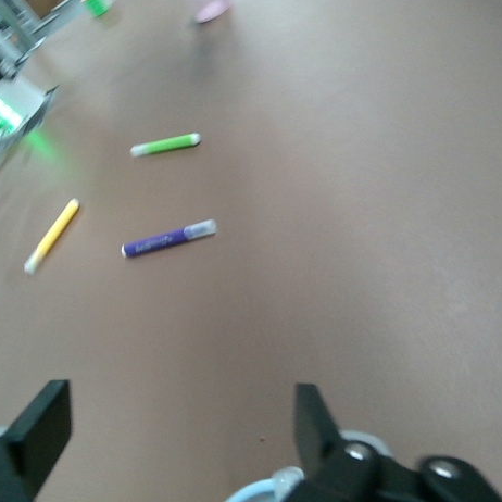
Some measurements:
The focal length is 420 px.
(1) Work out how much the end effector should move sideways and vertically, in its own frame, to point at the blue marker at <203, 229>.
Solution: Right: 2 millimeters / up: 37 millimeters
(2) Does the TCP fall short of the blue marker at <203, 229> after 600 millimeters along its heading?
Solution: Nope
